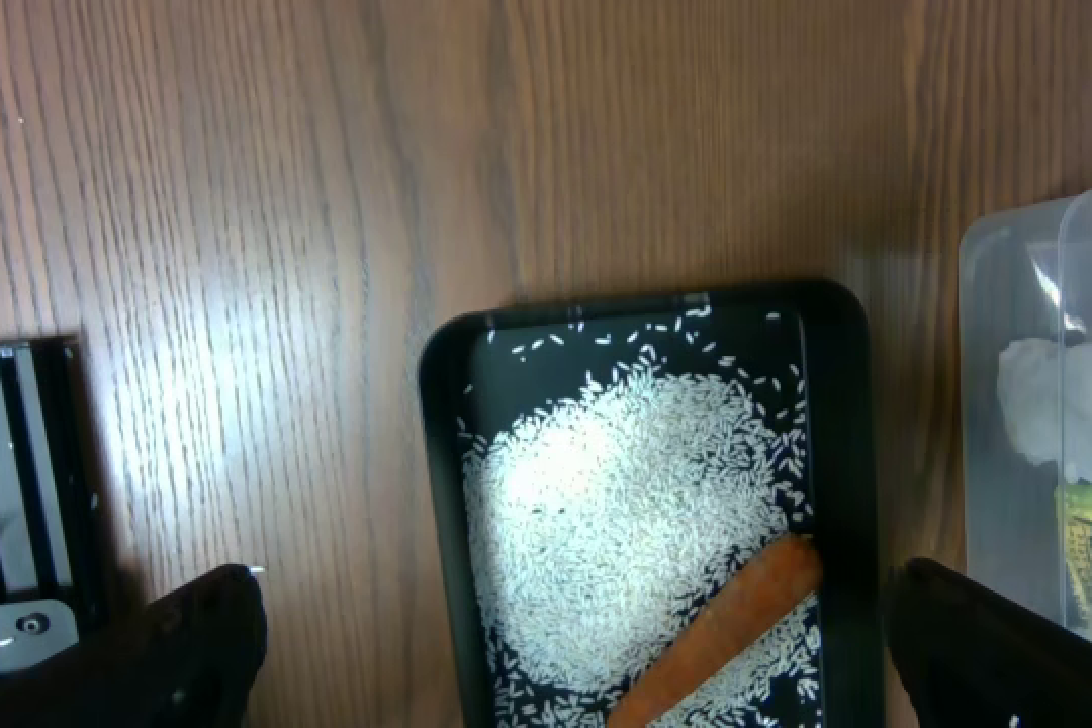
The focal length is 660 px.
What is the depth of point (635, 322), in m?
0.303
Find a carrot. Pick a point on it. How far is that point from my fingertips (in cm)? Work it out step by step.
Where the fingertips would meet: pixel (562, 598), depth ~ 9.5 cm
Carrot: pixel (777, 577), depth ~ 30.0 cm
Ahead = object depth - fingertip depth = 30.0 - 9.5 = 20.5 cm
Right of the fingertips ~ 9.6 cm
Down from the fingertips ~ 6.3 cm
Total distance = sqrt(ahead**2 + right**2 + down**2) = sqrt(20.5**2 + 9.6**2 + 6.3**2) = 23.5 cm
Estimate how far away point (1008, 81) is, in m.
0.311
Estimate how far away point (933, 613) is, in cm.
8.3
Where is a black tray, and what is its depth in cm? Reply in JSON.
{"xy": [817, 324], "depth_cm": 30.3}
